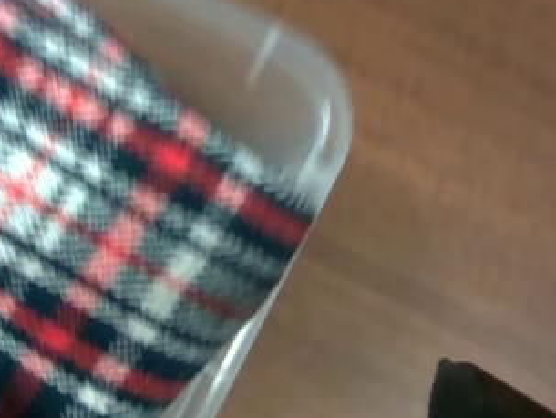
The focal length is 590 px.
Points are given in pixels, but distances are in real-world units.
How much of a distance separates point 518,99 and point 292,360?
177mm

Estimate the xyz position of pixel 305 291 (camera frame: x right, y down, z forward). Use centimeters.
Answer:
(1.2, 3.9, 29.3)

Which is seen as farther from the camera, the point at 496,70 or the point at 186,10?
the point at 496,70

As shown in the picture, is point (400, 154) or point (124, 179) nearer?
point (124, 179)

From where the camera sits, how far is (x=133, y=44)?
0.932 ft

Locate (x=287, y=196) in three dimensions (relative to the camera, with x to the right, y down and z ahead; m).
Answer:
(0.002, -0.004, 0.161)

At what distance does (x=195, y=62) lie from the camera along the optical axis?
0.950 feet

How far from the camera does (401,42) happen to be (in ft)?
1.02

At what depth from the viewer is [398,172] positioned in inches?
12.04

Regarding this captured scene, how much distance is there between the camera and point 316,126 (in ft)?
0.98

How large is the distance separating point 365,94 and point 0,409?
0.725ft

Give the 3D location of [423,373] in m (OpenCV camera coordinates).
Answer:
(0.069, 0.078, 0.301)

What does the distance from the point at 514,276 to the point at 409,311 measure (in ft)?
0.19

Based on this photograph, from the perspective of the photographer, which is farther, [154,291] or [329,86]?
[329,86]

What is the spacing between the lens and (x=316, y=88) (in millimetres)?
301

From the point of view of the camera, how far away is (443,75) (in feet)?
1.03

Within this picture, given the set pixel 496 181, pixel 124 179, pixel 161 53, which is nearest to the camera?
pixel 124 179

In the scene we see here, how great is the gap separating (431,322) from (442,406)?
21.1 cm

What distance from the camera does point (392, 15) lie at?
1.022 feet

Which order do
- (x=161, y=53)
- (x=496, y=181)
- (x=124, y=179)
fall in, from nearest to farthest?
(x=124, y=179) → (x=161, y=53) → (x=496, y=181)

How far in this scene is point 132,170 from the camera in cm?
16.1

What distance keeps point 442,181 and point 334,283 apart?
0.08 m

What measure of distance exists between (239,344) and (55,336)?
0.13m
